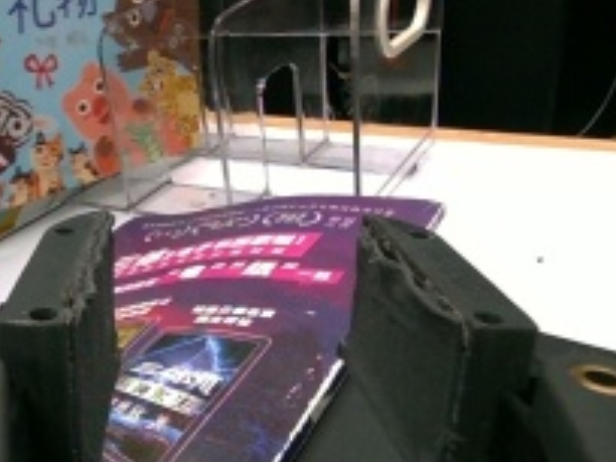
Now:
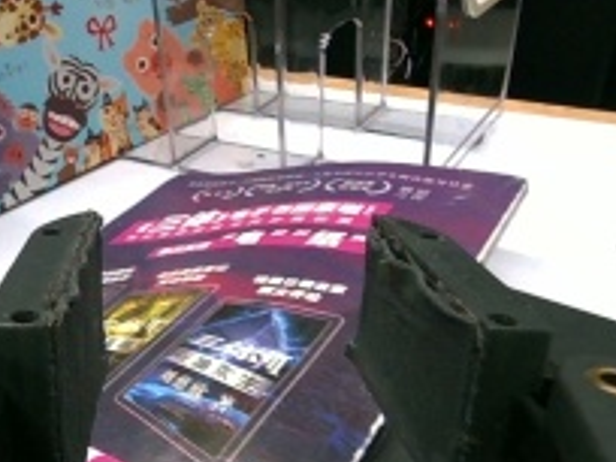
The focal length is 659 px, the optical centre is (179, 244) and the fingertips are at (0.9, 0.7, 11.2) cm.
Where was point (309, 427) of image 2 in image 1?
[235, 438]
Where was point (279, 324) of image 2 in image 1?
[212, 349]
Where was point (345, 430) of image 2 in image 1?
[267, 438]
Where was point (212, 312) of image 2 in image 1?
[154, 342]
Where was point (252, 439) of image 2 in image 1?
[183, 452]
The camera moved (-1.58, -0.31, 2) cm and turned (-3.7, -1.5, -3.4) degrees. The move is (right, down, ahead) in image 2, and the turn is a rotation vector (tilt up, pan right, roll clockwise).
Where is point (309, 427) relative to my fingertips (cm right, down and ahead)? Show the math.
Same point in image 1: (235, 438)
Lens distortion: small
Without the rotation = (235, 438) rotated by (3.7, 1.5, 3.4) degrees = (241, 396)
Disparity in x = 241 - 309 = -68 px
Pixels from centre = 241 - 179 = 62 px
Depth = (focal length × move right - pixels from centre × move ahead) / disparity = (659 × (-1.58) - 62 × 2) / (-68) = (-1041.22 - 124) / (-68) = -1165.22 / (-68) = 17.1 cm
Right of the camera = (x - centre x) × depth / focal length = (309 - 179) × 17.1 / 659 = 3.4 cm
Down from the camera = (y - centre y) × depth / focal length = (427 - 244) × 17.1 / 659 = 4.7 cm
From the fingertips = (right, down, depth) - fingertips = (3.4, 4.7, 17.1) - (0.9, 0.7, 11.2) = (2.5, 4.0, 5.9) cm
If I closed now, would that point be between the fingertips? no
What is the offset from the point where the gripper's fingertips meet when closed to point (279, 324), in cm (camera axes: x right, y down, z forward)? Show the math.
Same point in image 1: (212, 349)
Lens distortion: small
Without the rotation = (212, 349) rotated by (3.7, 1.5, 3.4) degrees = (224, 308)
Disparity in x = 224 - 279 = -55 px
Pixels from centre = 224 - 179 = 45 px
Depth = (focal length × move right - pixels from centre × move ahead) / disparity = (659 × (-1.58) - 45 × 2) / (-55) = (-1041.22 - 90) / (-55) = -1131.22 / (-55) = 20.6 cm
Right of the camera = (x - centre x) × depth / focal length = (279 - 179) × 20.6 / 659 = 3.1 cm
Down from the camera = (y - centre y) × depth / focal length = (324 - 244) × 20.6 / 659 = 2.5 cm
From the fingertips = (right, down, depth) - fingertips = (3.1, 2.5, 20.6) - (0.9, 0.7, 11.2) = (2.2, 1.8, 9.4) cm
If I closed now, would that point be between the fingertips? no
